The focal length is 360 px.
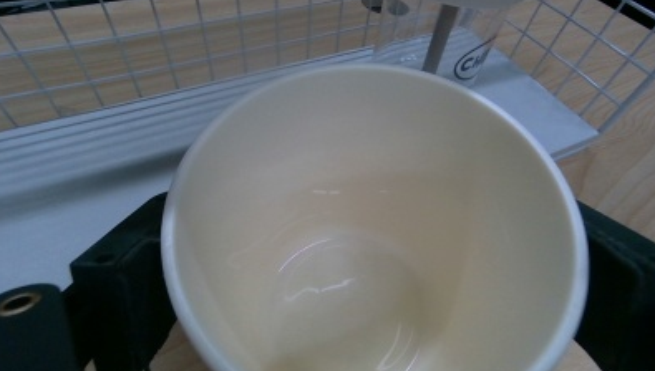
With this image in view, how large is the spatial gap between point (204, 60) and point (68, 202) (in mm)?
126

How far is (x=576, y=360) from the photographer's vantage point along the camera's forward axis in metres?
0.183

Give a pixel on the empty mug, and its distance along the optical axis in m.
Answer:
(375, 232), 0.130 m

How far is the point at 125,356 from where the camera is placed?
0.067 m

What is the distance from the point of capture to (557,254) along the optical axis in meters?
0.073

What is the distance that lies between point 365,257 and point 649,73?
0.229m

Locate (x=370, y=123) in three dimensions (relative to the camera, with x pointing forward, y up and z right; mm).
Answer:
(101, 17, 12)

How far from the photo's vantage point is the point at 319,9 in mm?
356

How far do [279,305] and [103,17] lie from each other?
0.341 m

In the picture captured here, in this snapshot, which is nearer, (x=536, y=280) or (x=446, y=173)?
(x=536, y=280)

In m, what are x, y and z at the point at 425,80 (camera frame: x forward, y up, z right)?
(0.092, 0.027, 0.025)

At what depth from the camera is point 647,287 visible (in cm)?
6.2

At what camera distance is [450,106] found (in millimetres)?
93

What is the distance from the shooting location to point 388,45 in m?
0.222

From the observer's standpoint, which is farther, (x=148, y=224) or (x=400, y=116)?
(x=400, y=116)

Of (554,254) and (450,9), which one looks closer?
(554,254)

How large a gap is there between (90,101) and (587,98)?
0.402m

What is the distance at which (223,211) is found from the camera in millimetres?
88

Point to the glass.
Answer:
(441, 33)
